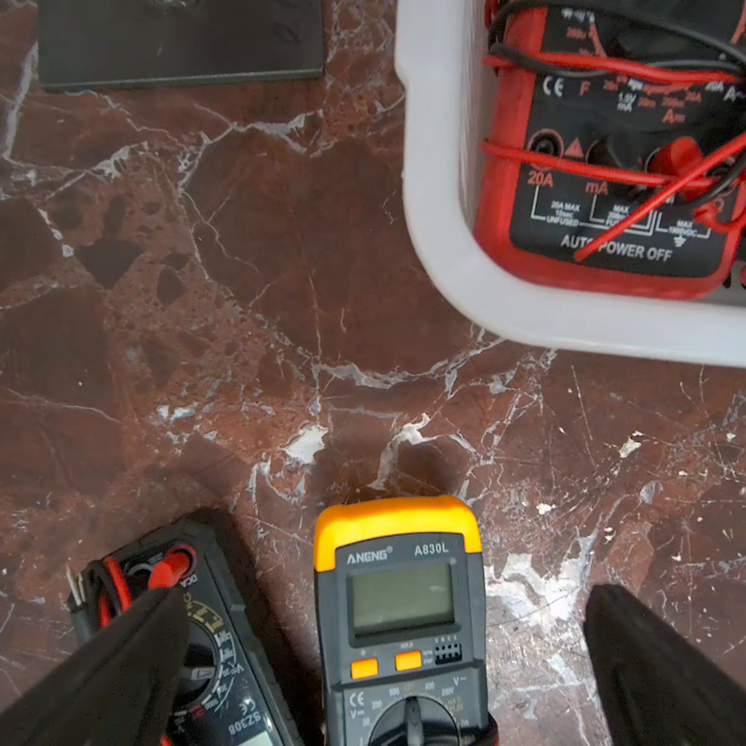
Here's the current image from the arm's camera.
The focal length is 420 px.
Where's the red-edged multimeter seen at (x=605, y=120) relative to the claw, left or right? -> For alignment with the red-edged multimeter seen at (x=605, y=120), the direction of travel is right.
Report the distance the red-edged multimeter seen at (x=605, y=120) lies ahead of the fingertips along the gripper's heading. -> Projected onto the approach axis, the distance from the fingertips to the red-edged multimeter seen at (x=605, y=120) comes to 8.7 centimeters.
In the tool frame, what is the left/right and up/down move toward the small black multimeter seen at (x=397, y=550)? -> The sideways and vertical offset from the gripper's axis to the small black multimeter seen at (x=397, y=550) is 0.5 centimeters to the right and 4.7 centimeters down.
